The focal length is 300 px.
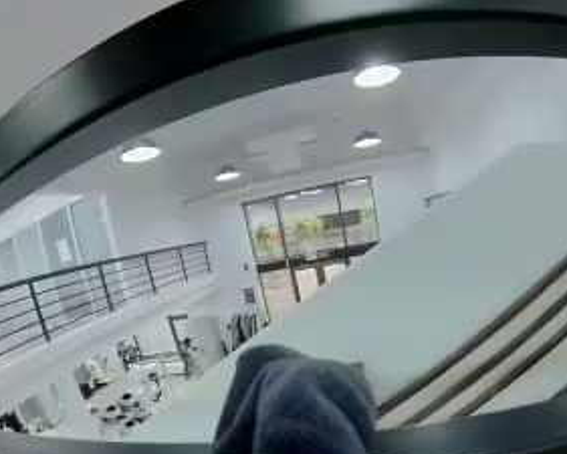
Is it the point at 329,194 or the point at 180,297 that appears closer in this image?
the point at 180,297

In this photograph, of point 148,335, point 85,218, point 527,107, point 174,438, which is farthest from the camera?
point 148,335

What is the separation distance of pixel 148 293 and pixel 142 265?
1.834 ft

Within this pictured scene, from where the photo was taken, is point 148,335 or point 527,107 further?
point 148,335

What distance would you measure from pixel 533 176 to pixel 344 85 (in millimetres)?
4231

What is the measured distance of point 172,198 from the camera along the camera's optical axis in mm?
6938

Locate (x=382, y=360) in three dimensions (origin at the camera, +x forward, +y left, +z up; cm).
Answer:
(143.6, -51.9, -69.0)

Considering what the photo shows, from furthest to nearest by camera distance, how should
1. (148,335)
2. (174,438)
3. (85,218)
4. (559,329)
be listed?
(148,335) > (85,218) > (174,438) > (559,329)

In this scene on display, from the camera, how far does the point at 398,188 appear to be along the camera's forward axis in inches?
271.45

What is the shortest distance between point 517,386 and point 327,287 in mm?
1201

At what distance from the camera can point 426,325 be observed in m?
1.383

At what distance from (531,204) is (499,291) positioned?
47.8 cm

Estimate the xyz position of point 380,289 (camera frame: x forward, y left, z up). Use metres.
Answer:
(1.459, -0.487, -0.303)

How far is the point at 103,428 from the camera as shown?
140.07 inches

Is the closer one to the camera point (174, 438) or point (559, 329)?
point (559, 329)

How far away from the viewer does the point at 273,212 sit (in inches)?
302.55

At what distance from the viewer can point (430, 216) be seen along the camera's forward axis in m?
1.412

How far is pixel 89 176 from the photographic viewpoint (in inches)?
183.53

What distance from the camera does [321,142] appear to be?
20.913ft

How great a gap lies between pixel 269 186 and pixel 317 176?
1190 millimetres

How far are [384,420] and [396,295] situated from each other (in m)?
0.725

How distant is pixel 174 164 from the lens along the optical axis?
21.406 feet

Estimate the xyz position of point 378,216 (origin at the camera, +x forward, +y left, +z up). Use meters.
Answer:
(7.035, -2.202, 0.291)
